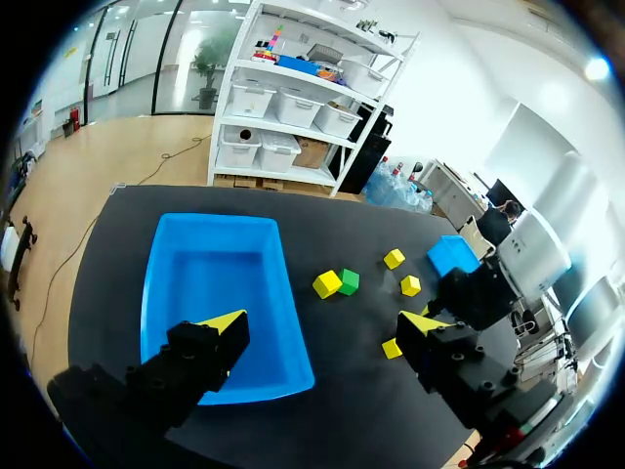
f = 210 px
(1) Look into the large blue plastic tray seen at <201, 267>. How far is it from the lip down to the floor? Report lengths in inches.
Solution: 2.6
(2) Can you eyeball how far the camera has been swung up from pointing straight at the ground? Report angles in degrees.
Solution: 48
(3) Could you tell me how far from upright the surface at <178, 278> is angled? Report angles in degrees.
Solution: 88
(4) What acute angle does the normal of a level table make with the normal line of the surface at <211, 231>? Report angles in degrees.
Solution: 89
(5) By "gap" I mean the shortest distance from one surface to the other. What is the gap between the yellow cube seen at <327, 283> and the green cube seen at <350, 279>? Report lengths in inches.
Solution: 0.4
